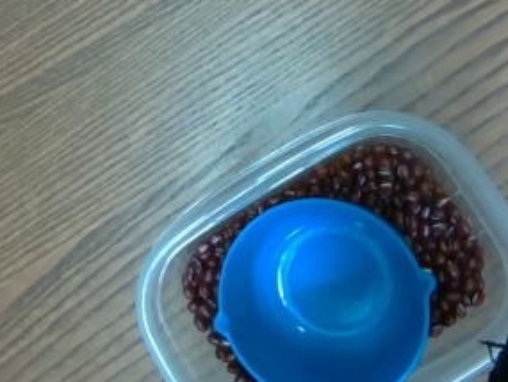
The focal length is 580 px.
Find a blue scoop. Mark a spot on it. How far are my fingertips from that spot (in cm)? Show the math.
Where the fingertips would meet: at (209, 375), depth ≈ 9.5 cm
Blue scoop: at (325, 281), depth ≈ 27.2 cm
Forward = object depth - fingertip depth = 27.2 - 9.5 = 17.7 cm
Right of the fingertips ≈ 5.4 cm
Down from the fingertips ≈ 2.1 cm
Straight-line distance = sqrt(forward^2 + right^2 + down^2) = sqrt(17.7^2 + 5.4^2 + 2.1^2) = 18.6 cm
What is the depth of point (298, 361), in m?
0.26
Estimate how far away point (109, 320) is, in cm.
33.7
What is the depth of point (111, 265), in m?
0.34
